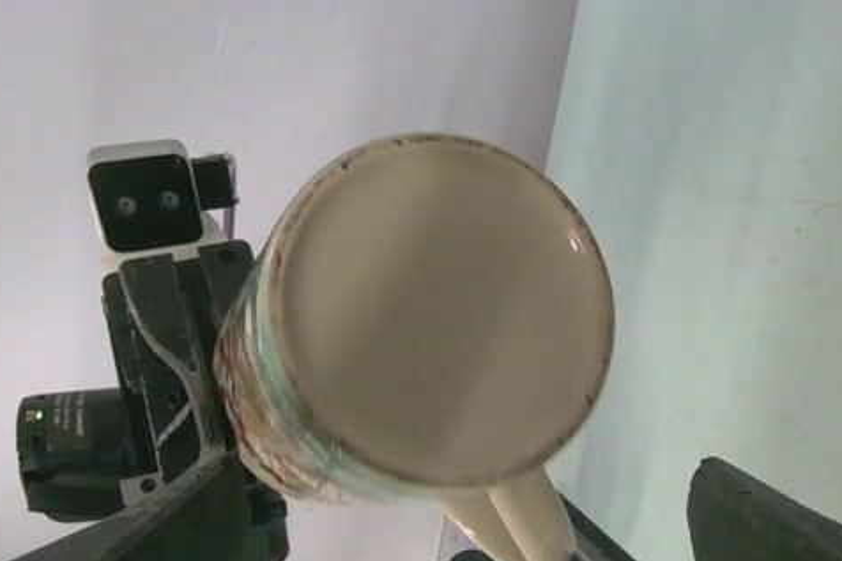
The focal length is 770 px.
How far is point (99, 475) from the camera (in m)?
0.362
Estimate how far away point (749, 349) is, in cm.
54.2
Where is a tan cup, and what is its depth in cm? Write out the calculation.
Position in the image: (420, 337)
Opposite edges: (377, 496), (504, 150)
Size in pixels = sqrt((504 - 377)^2 + (496 - 150)^2) = 369 px
Physical size ≈ 7.4 cm
Depth = focal length * physical size / size in pixels = 770 * 7.4 / 369 = 15.4 cm
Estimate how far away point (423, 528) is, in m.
1.003
